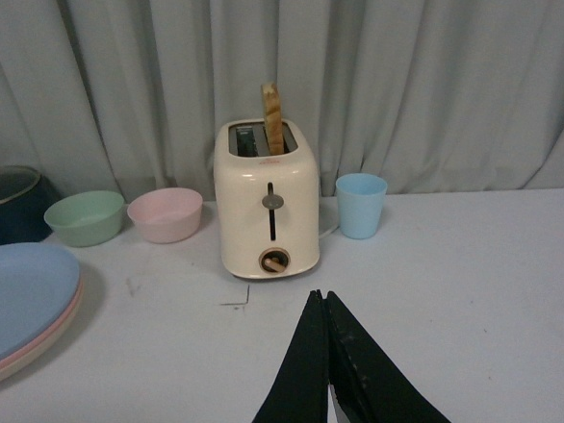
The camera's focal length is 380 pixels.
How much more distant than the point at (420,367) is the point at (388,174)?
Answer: about 29.3 cm
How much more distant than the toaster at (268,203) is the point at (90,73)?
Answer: about 15.2 cm
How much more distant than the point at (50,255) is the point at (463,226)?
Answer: about 11.8 cm
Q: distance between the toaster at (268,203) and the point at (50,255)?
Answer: about 31.5 cm
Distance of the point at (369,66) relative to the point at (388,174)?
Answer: about 20.2 cm
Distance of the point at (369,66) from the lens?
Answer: about 56.7 cm
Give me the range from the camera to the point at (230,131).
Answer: about 57.8 cm
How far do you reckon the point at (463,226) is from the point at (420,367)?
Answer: about 30.8 cm
